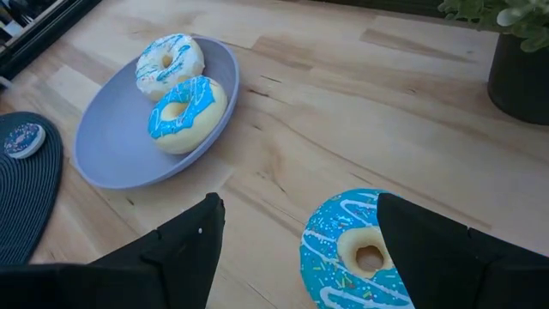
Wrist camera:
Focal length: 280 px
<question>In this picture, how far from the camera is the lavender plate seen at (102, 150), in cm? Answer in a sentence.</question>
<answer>The z-distance from the camera to the lavender plate seen at (102, 150) is 29.8 centimetres.</answer>
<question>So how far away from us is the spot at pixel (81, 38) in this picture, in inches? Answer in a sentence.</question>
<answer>Measured from the camera, the spot at pixel (81, 38) is 19.6 inches away.</answer>
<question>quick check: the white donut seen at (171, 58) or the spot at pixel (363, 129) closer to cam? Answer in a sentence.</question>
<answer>When the white donut seen at (171, 58) and the spot at pixel (363, 129) are compared by distance to the camera, the closer is the spot at pixel (363, 129).</answer>
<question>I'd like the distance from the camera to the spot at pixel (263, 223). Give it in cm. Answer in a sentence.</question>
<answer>The spot at pixel (263, 223) has a depth from the camera of 21.4 centimetres.</answer>
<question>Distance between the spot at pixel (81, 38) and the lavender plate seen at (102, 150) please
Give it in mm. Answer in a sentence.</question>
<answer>The estimated distance from the lavender plate seen at (102, 150) to the spot at pixel (81, 38) is 331 millimetres.</answer>
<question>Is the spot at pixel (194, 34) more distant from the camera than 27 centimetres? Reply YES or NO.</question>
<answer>YES</answer>
